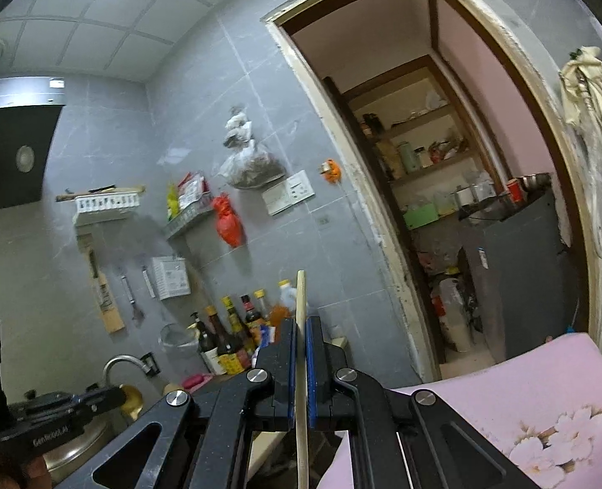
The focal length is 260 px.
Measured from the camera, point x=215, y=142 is 91.7 centimetres away.
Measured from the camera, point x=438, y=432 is 4.8 centimetres away.
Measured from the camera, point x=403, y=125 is 176.3 centimetres away.
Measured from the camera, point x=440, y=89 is 153.7 centimetres away.
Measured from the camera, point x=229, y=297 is 99.6 centimetres away.
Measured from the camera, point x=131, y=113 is 97.8 centimetres away.
